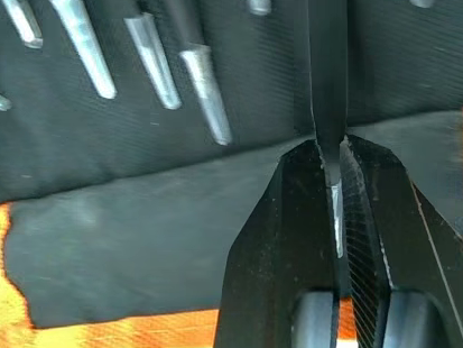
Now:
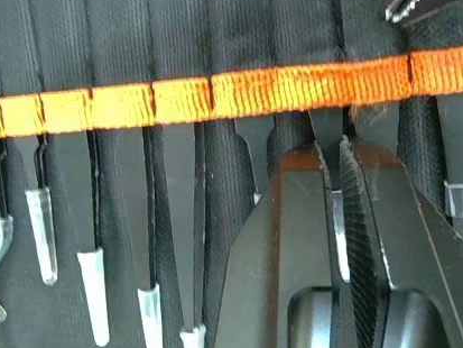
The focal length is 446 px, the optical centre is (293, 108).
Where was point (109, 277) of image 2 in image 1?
[98, 25]
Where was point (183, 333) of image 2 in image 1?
[186, 57]
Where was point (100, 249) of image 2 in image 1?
out of view
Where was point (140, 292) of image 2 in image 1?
[128, 20]
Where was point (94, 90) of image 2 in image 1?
out of view
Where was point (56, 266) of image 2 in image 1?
[38, 28]
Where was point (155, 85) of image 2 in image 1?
out of view
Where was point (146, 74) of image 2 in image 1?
out of view
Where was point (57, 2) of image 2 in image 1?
out of view
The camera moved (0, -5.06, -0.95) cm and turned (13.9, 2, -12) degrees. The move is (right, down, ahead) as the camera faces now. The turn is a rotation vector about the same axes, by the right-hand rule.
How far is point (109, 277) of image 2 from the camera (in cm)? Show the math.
In image 1: (98, 25)
Lens distortion: small
Corrected for the turn = (98, 25) rotated by (-13.9, -2, 12) degrees = (95, 93)
Disparity in y = 93 − 277 = -184 px
Pixels from centre = 93 − 108 = -15 px
Depth = (focal length × move down − pixels from centre × move ahead) ÷ disparity = (446 × (-5.06) − (-15) × (-0.95)) ÷ (-184) = (-2256.76 − 14.25) ÷ (-184) = -2271.01 ÷ (-184) = 12.3 cm
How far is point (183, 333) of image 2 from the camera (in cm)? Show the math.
In image 1: (186, 57)
Lens distortion: small
Corrected for the turn = (186, 57) rotated by (-13.9, -2, 12) degrees = (172, 142)
Disparity in y = 142 − 333 = -191 px
Pixels from centre = 142 − 108 = 34 px
Depth = (focal length × move down − pixels from centre × move ahead) ÷ disparity = (446 × (-5.06) − 34 × (-0.95)) ÷ (-191) = (-2256.76 − (-32.3)) ÷ (-191) = -2224.46 ÷ (-191) = 11.6 cm
